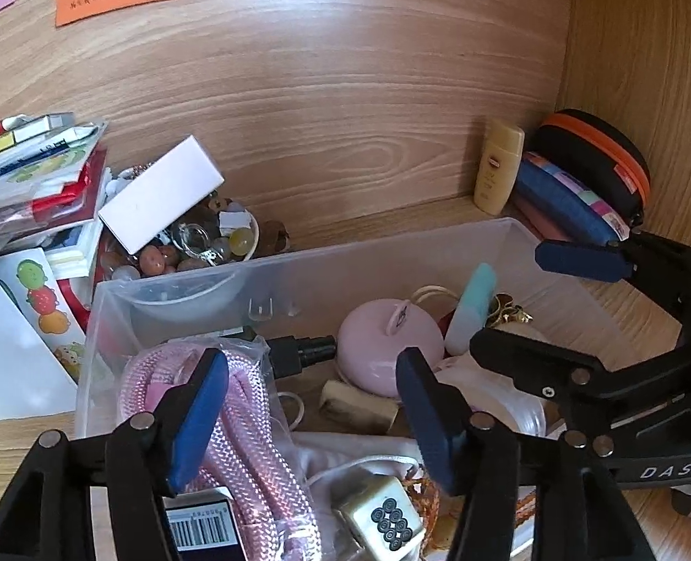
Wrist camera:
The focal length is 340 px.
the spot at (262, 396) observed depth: 0.13 metres
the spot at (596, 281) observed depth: 0.28 metres
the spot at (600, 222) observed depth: 0.25 metres
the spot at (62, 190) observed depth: 0.11 metres
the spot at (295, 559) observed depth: 0.08 metres
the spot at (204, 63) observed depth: 0.18 metres
